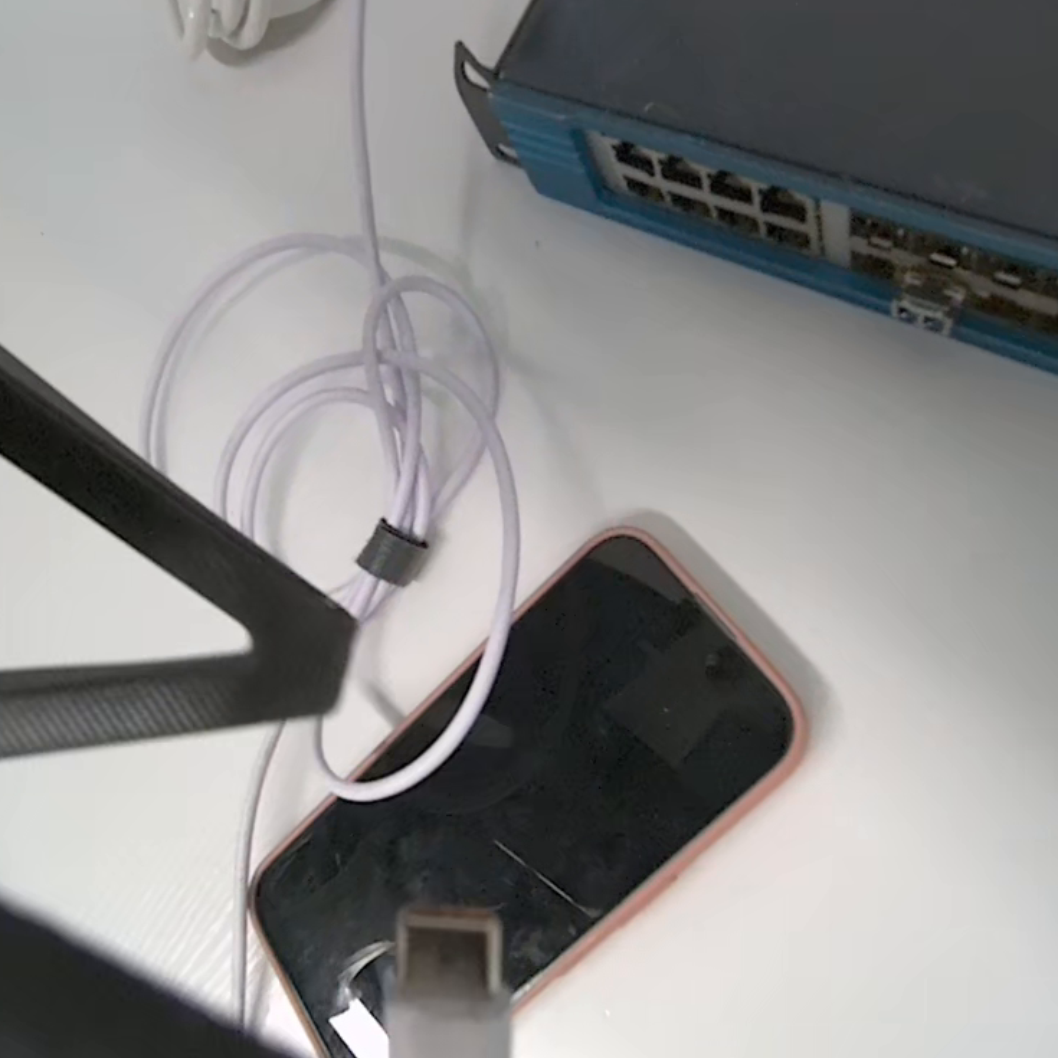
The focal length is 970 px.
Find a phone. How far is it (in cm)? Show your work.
Pixel: (641, 730)
Opposite edges: (300, 1013), (727, 621)
Apparent span = sqrt((727 - 300)^2 + (1013 - 621)^2) = 580 px
Real span ≈ 14.9 cm
Distance from the camera = focal length * real span / apparent span = 970 * 14.9 / 580 = 24.9 cm
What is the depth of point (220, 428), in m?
0.33
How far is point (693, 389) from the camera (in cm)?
26.4
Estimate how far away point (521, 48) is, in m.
0.26
